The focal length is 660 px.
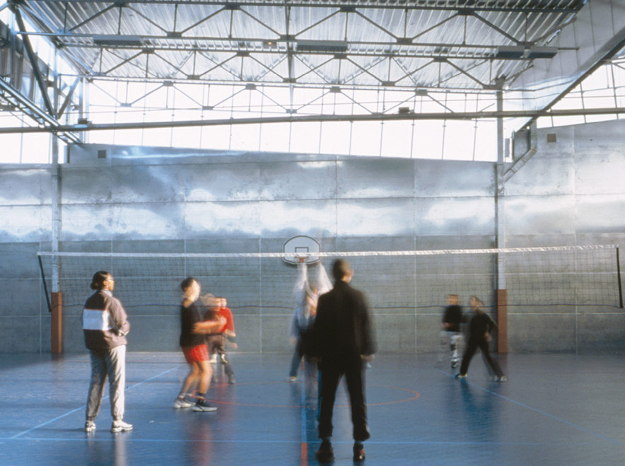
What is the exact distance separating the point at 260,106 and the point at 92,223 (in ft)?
20.1

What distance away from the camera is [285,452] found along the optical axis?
6.35 m

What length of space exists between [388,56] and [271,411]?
36.6 feet

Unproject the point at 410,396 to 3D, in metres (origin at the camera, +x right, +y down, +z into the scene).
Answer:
(1.51, 2.52, 10.18)

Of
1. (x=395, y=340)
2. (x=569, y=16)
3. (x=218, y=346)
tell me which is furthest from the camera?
(x=395, y=340)

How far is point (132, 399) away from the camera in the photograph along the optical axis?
978 cm

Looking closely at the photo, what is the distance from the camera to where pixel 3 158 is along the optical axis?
19814 millimetres

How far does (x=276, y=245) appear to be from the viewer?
62.9ft

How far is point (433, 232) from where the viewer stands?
19131mm

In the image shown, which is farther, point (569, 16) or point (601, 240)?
point (601, 240)

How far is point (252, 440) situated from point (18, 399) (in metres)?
4.90

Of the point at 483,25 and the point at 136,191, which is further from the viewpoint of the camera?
the point at 136,191

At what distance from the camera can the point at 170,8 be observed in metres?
14.9

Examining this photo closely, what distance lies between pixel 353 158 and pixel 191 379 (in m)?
11.7

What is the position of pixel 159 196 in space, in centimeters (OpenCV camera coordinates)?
(-456, -109, 1947)

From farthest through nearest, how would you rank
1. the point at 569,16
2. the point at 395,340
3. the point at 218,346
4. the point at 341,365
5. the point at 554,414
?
1. the point at 395,340
2. the point at 569,16
3. the point at 218,346
4. the point at 554,414
5. the point at 341,365

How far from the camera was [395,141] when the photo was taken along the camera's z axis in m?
19.5

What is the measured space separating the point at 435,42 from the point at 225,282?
8572 mm

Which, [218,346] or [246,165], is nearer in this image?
[218,346]

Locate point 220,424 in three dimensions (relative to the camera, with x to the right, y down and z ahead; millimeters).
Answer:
(-1092, 2282, 7750)

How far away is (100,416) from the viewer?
8.35m

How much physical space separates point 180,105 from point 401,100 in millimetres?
6523

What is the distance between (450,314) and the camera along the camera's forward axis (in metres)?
13.6
